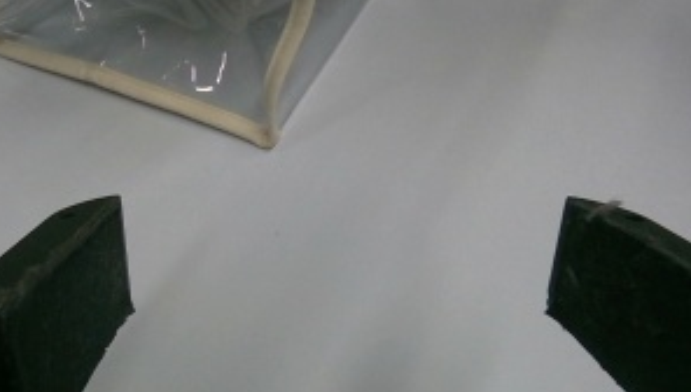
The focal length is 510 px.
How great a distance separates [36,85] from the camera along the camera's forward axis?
260mm

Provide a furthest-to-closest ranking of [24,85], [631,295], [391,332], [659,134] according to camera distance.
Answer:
[659,134] → [24,85] → [391,332] → [631,295]

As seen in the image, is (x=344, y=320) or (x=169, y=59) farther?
(x=169, y=59)

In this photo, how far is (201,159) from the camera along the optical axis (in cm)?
24.3

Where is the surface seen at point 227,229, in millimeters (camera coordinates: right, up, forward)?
(-52, -15, 220)

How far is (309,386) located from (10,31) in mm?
271

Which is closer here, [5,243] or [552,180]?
[5,243]

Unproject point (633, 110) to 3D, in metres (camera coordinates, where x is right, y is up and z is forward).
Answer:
(0.162, 0.049, 0.303)

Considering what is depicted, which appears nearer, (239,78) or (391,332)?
(391,332)

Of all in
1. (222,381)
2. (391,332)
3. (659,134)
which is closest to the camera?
(222,381)

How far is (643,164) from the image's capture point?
10.89 inches

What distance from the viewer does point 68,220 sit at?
7.7 centimetres

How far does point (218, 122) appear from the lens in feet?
0.839

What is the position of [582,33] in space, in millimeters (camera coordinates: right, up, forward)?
(153, 106, 344)

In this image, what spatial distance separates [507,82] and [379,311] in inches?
6.68

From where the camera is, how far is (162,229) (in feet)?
0.709

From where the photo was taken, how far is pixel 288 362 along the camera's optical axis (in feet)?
0.621

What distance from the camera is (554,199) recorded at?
0.836 feet

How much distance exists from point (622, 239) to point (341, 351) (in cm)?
13.0

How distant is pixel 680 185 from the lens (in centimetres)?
27.0

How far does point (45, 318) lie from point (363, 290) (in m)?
0.156

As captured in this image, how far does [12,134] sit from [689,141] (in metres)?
0.356

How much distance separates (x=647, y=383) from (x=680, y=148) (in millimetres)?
249
